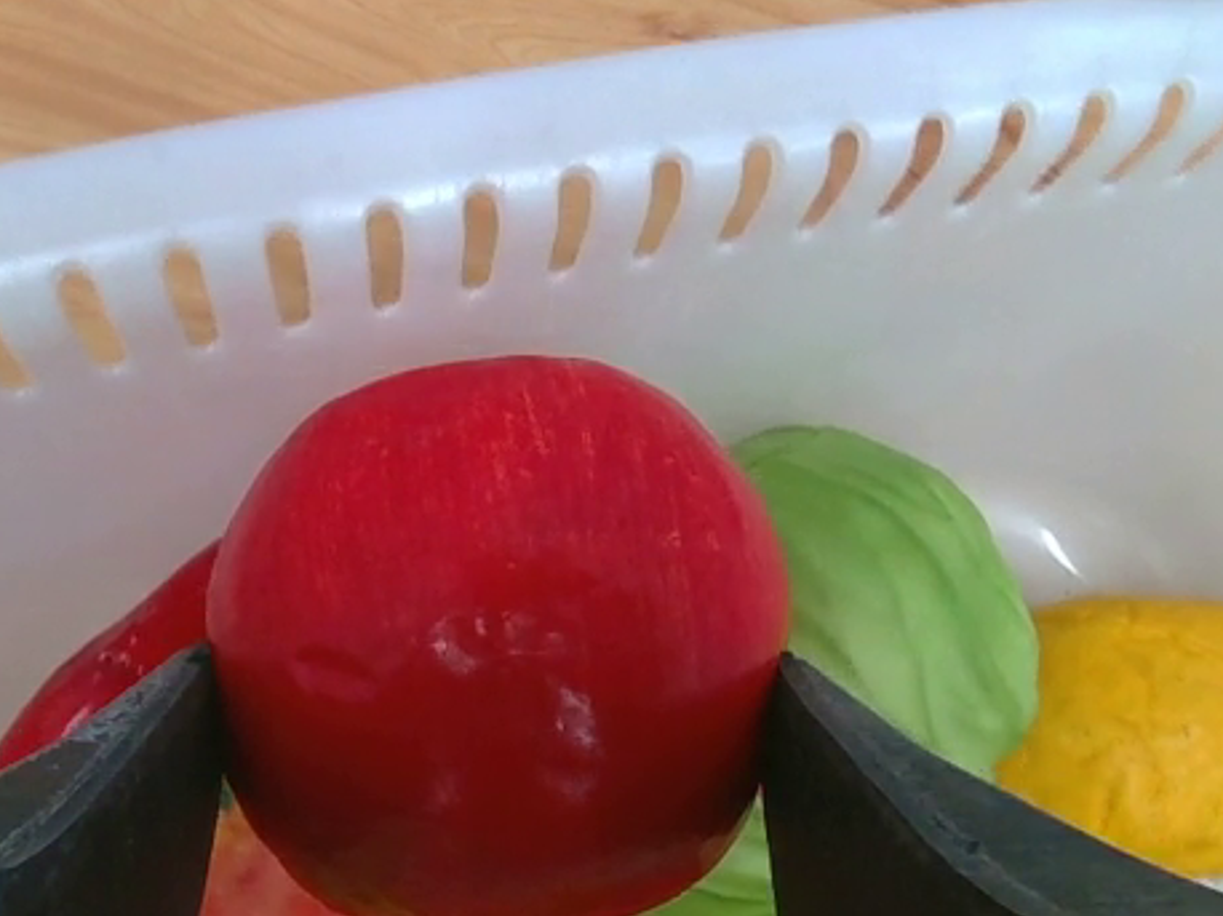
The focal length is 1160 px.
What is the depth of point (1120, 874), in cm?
8.3
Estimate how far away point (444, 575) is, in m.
0.12
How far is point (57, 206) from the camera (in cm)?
12.7
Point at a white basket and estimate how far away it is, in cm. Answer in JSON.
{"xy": [1216, 308], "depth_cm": 19.9}
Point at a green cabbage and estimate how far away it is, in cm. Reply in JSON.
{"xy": [917, 631], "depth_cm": 18.2}
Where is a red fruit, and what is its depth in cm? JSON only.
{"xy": [500, 591], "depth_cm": 11.9}
